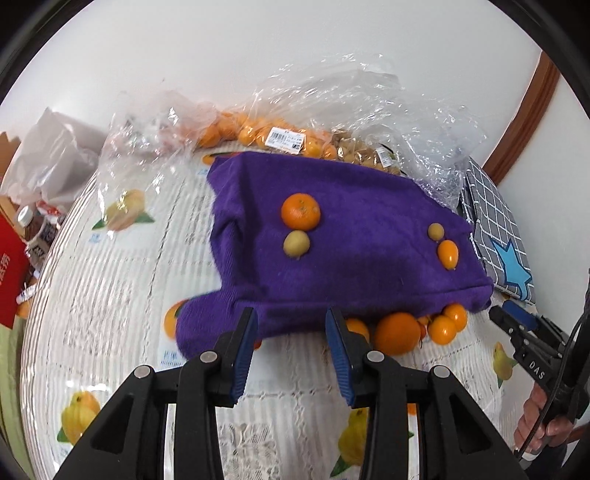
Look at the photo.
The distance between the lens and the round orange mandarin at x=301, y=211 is 22.5cm.
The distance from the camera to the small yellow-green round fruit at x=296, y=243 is 21.1cm.
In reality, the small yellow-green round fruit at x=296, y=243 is 2.7cm wide.
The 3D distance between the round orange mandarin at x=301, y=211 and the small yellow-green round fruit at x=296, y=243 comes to 3.6cm.
